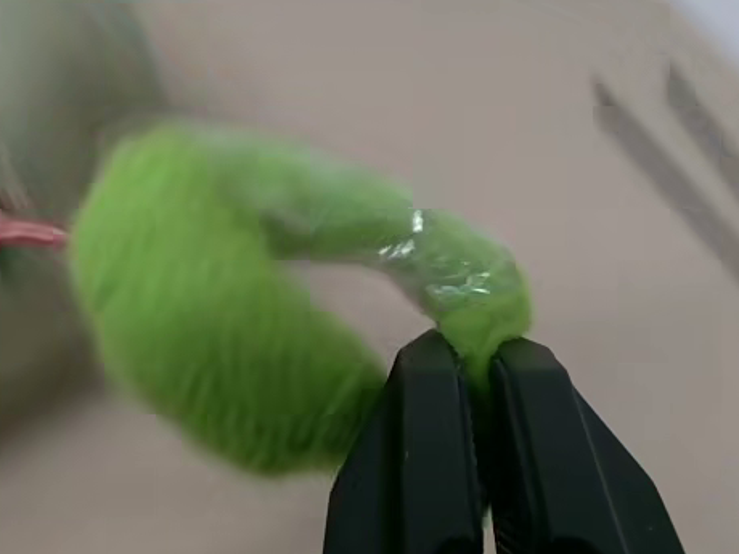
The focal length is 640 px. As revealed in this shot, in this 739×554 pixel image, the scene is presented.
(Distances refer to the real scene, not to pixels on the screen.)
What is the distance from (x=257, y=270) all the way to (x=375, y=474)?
0.031 meters

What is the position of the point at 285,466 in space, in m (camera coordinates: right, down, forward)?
(-0.011, 0.025, 0.083)

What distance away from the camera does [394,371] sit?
0.257 feet

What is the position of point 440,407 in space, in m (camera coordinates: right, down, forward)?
(0.008, 0.015, 0.071)

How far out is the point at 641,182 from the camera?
0.344 meters

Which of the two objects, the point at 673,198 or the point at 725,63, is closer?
the point at 673,198

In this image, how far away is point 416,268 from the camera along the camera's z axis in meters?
0.095

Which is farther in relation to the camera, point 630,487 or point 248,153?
point 248,153

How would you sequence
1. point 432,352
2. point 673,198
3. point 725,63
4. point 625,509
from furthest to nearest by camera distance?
point 725,63 > point 673,198 > point 432,352 > point 625,509

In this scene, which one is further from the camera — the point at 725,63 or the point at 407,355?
the point at 725,63

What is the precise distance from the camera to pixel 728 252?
0.332 meters

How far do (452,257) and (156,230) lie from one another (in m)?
0.041

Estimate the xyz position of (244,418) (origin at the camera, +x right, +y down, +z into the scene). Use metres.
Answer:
(-0.016, 0.018, 0.081)

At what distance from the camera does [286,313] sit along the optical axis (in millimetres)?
85

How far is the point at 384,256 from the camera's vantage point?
98 millimetres

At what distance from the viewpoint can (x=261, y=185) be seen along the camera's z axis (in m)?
0.090

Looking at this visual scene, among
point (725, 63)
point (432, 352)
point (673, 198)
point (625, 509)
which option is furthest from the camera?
point (725, 63)

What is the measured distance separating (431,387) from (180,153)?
0.045m

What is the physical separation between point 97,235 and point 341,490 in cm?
4.4

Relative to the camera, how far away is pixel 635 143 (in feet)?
1.191

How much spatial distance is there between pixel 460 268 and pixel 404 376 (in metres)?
0.024

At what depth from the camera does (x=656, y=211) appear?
33.4cm
